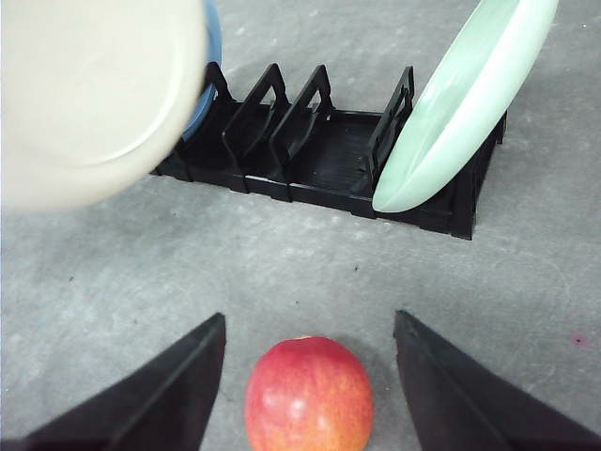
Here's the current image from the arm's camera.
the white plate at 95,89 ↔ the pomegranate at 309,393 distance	0.241 m
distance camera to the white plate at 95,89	0.290 m
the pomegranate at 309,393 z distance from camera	0.230 m
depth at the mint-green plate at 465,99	0.215 m
